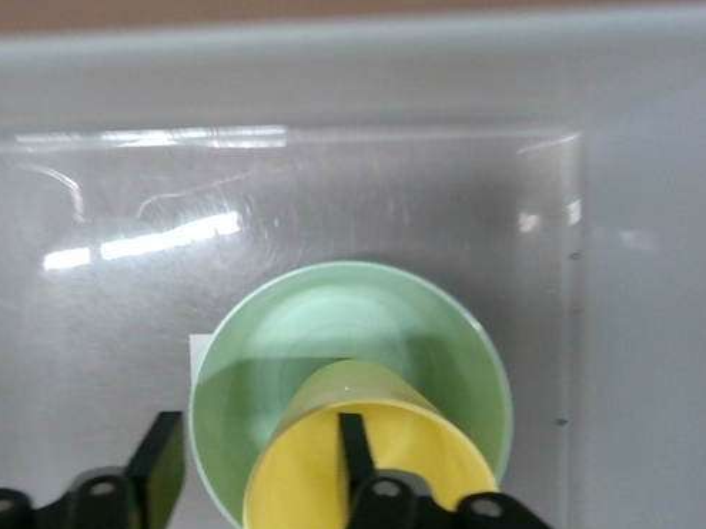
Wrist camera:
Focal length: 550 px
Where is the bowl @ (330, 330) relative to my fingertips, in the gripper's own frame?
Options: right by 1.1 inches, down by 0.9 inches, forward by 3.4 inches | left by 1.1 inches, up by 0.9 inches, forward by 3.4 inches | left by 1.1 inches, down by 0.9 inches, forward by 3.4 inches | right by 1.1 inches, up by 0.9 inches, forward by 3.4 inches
right by 1.1 inches, up by 0.9 inches, forward by 3.4 inches
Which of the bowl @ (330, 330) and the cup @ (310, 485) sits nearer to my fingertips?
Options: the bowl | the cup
the cup
